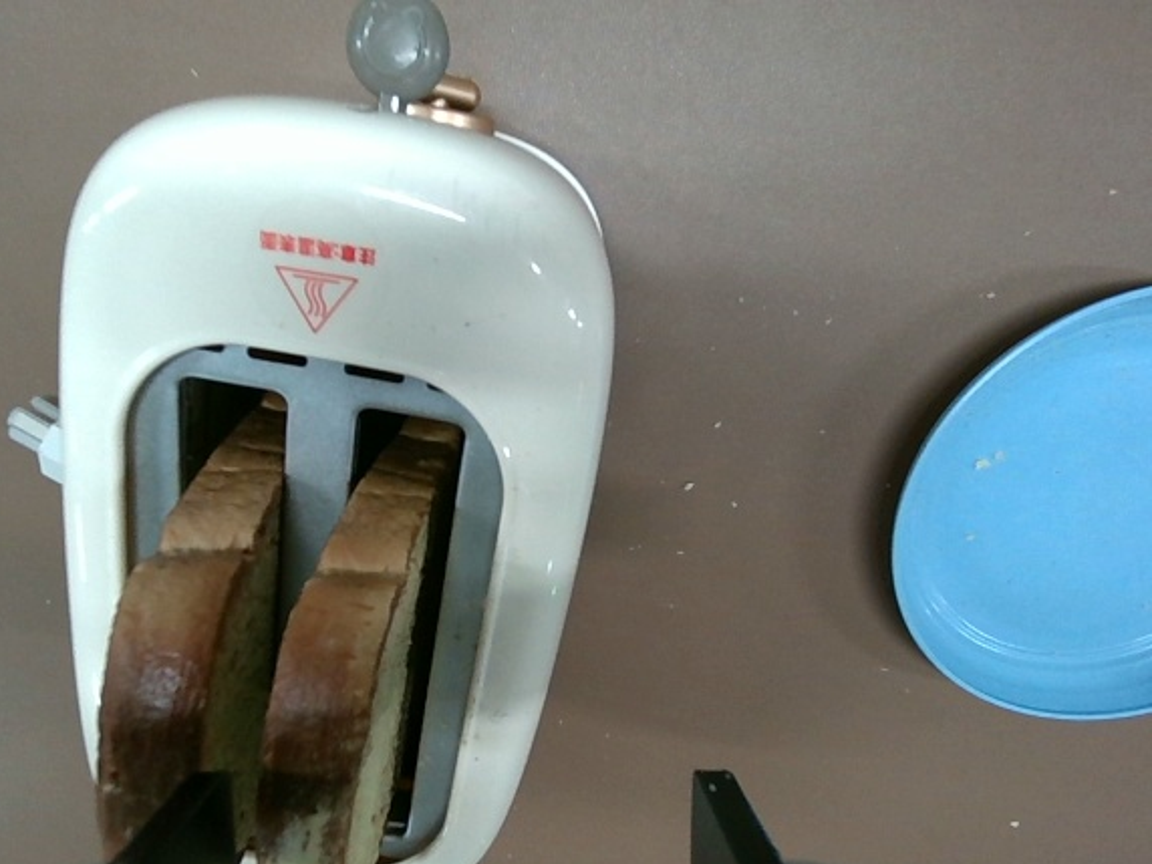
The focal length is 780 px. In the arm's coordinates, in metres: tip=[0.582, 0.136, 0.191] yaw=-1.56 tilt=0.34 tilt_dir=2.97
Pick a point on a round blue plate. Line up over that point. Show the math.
Round blue plate: pixel (1024, 514)
Spot straight below the gripper: (482, 673)
Error right in the image ≈ 0.222 m
Error up in the image ≈ -0.027 m (measured in the arm's xy plane; from this camera angle, the point appears above the landing spot)
Image right, in the arm's axes = (cos(yaw), sin(yaw)) = (cos(-1.56), sin(-1.56)) = (0.011, -1.000)
Image up, in the arm's axes = (-sin(yaw), cos(yaw)) = (1.000, 0.011)
Move = error right × image right + error up × image up = 0.222 × (0.011, -1.000) + (-0.027) × (1.000, 0.011) = (-0.025, -0.222) m
New position = tip + move = (0.582, 0.136) + (-0.025, -0.222) = (0.557, -0.086) m
Distance to move = √((-0.025)² + (-0.222)²) = 0.223 m
Lined up before the move (within 0.02 m)? 0.223 ≥ 0.02, so no
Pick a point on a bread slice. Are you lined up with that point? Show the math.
Bread slice: pixel (335, 715)
Spot straight below the gripper: (482, 673)
Error right in the image ≈ -0.021 m
Error up in the image ≈ 0.029 m (measured in the arm's xy plane; from this camera angle, the point appears below the landing spot)
Image right, in the arm's axes = (cos(yaw), sin(yaw)) = (cos(-1.56), sin(-1.56)) = (0.011, -1.000)
Image up, in the arm's axes = (-sin(yaw), cos(yaw)) = (1.000, 0.011)
Move = error right × image right + error up × image up = -0.021 × (0.011, -1.000) + 0.029 × (1.000, 0.011) = (0.029, 0.021) m
New position = tip + move = (0.582, 0.136) + (0.029, 0.021) = (0.611, 0.157) m
Distance to move = √(0.029² + 0.021²) = 0.036 m
Lined up (within 0.02 m)? 0.036 ≥ 0.02, so no
